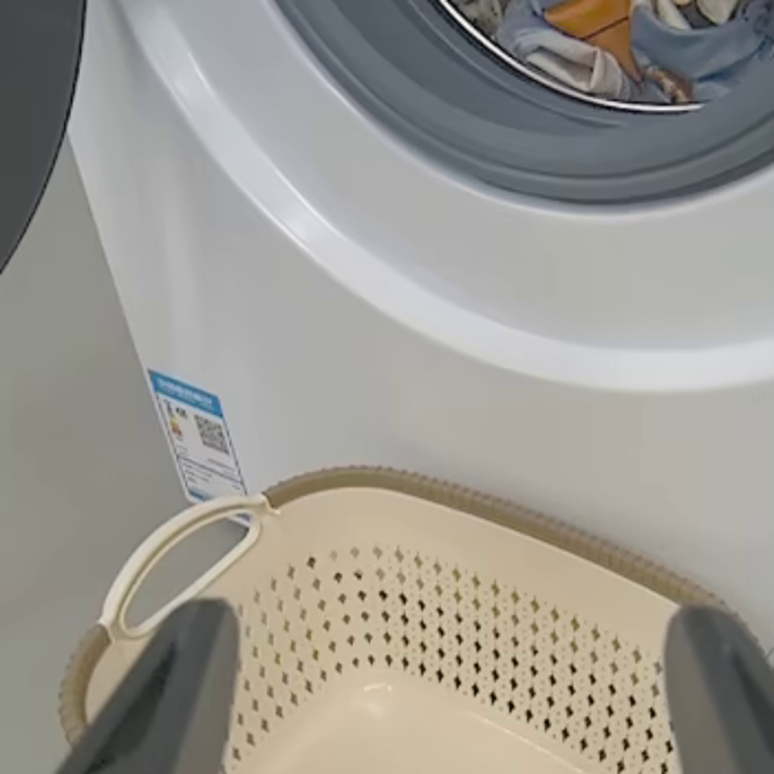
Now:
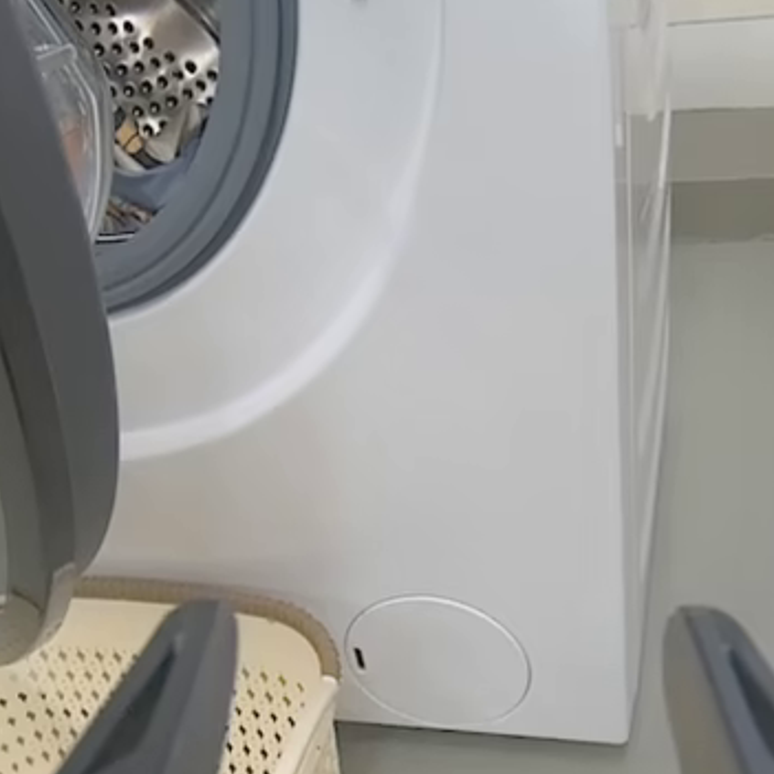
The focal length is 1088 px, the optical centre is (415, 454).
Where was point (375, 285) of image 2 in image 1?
out of view
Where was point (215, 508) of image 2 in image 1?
[664, 460]
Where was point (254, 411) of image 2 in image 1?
[760, 364]
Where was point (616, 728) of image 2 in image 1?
out of view
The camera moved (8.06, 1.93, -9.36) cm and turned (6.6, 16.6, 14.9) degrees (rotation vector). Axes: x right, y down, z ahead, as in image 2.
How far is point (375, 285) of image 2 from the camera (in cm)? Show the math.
In image 1: out of view, so can't triangulate
Estimated depth ~ 47.8 cm
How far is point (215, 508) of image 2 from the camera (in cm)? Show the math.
In image 1: (664, 460)
Lens distortion: small
Without the rotation = (664, 460) rotated by (-6.6, -16.6, -14.9) degrees = (358, 561)
Disparity in x = 358 - 215 = 143 px
Pixels from centre = 358 - 415 = -57 px
Depth = (focal length * move right - pixels from centre * move ahead) / disparity = (1088 * 8.06 - (-57) * (-9.36)) / 143 = (8769.28 - 533.52) / 143 = 8235.76 / 143 = 57.6 cm
